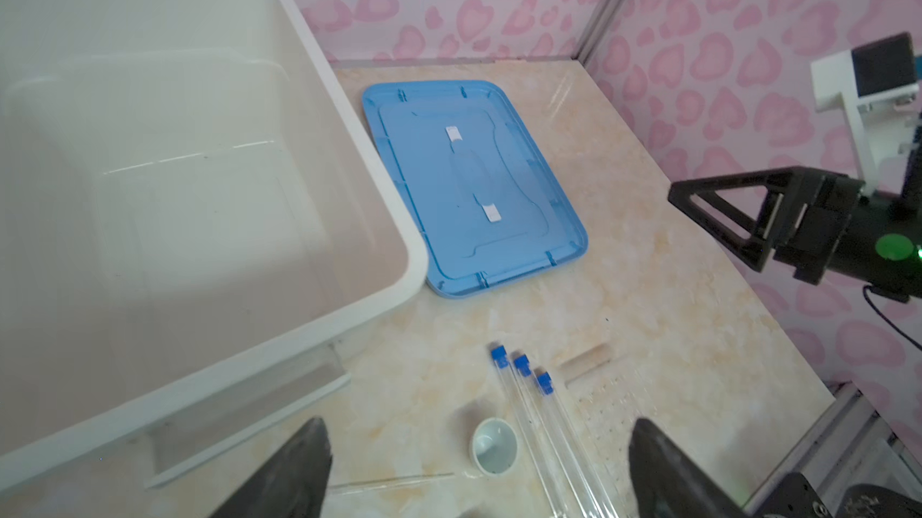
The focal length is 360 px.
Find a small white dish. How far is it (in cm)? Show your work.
Location: (494, 440)
Edge pixels: (470, 447), (518, 447)
Span in the image = 518 - 470 = 48 px
True span ≈ 4.7 cm
Depth = focal length * true span / span in the image = 360 * 4.7 / 48 = 35.2 cm
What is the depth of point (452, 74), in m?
0.635
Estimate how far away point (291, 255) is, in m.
0.386
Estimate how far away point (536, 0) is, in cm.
67.1
